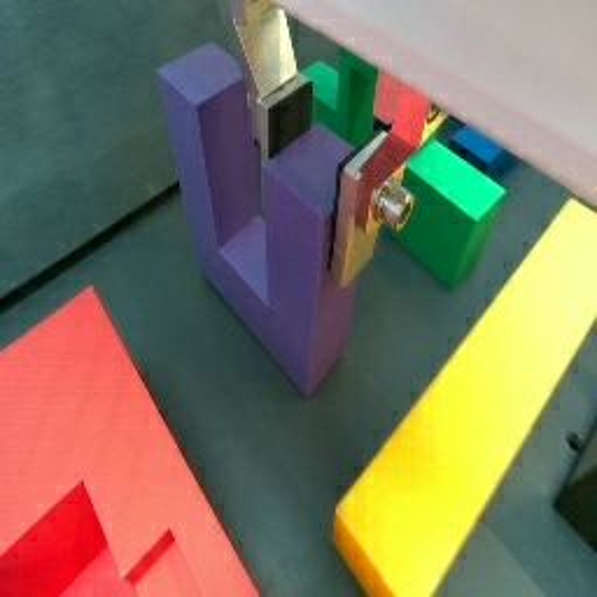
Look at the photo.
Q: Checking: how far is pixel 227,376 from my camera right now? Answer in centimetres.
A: 20.6
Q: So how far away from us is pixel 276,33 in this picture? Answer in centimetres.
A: 13.2
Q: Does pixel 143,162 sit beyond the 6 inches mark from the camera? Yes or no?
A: yes
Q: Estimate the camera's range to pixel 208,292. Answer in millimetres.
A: 235
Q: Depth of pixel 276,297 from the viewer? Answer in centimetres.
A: 18.4
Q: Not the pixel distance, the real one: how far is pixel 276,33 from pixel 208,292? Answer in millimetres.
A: 133
